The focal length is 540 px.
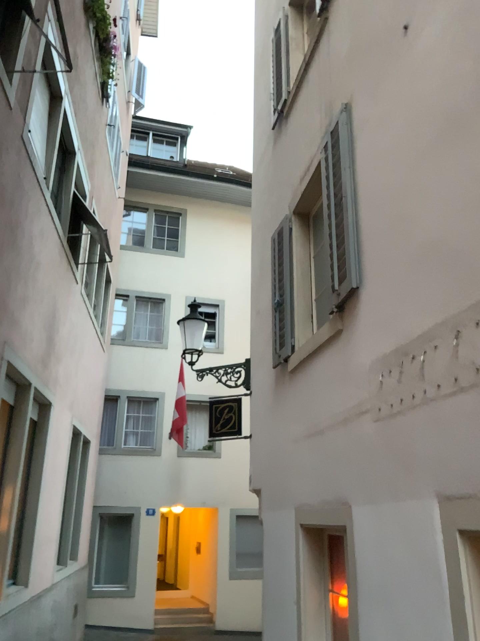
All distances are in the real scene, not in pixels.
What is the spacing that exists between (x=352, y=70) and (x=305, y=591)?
418cm

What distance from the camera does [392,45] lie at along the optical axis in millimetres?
3463

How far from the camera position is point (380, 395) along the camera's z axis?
3.19m

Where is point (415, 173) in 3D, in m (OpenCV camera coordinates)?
(0.98, -0.79, 2.99)

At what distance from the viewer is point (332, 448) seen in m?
3.89

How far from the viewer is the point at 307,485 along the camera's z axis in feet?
14.2

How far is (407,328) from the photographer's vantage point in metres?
2.96

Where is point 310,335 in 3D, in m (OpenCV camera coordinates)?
(0.64, 0.20, 4.84)

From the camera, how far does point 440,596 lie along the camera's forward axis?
2.46 m

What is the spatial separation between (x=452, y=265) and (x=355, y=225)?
4.11ft

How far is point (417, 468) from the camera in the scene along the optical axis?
271cm

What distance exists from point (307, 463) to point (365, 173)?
7.65 feet

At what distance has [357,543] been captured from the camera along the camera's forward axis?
3312 mm

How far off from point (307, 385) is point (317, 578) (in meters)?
1.58

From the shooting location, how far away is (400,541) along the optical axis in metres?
2.80

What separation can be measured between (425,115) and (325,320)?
1.80m

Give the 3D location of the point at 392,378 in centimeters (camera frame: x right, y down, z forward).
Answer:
(88, 37, 306)
